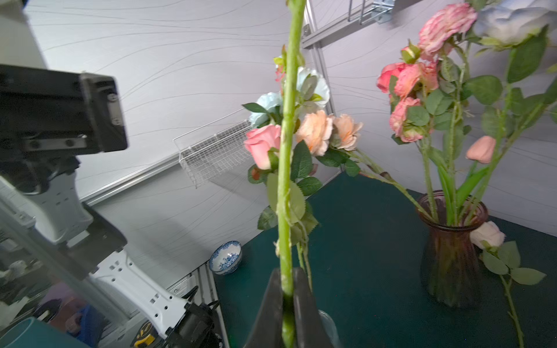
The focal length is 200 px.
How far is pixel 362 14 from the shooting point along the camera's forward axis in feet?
1.619

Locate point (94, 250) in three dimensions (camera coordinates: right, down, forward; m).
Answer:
(-0.387, 0.154, 0.389)

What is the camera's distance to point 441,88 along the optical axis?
320mm

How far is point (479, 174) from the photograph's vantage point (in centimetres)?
32.7

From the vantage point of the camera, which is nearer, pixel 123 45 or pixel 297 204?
pixel 297 204

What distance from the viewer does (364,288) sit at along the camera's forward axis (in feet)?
1.594

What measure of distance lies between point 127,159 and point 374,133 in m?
0.838

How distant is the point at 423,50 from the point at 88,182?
0.848 metres

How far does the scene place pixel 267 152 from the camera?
24.2 centimetres

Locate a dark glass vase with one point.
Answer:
(452,250)

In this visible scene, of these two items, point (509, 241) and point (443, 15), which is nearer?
point (443, 15)

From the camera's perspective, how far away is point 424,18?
46.8 cm

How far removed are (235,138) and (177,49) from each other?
0.302m

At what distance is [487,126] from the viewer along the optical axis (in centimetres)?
31.5

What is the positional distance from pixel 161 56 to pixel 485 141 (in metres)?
0.785

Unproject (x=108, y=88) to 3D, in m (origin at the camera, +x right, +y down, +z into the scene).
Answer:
(-0.161, -0.068, 0.175)

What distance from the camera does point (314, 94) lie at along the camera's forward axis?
31.4 cm

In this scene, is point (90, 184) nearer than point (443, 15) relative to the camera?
No
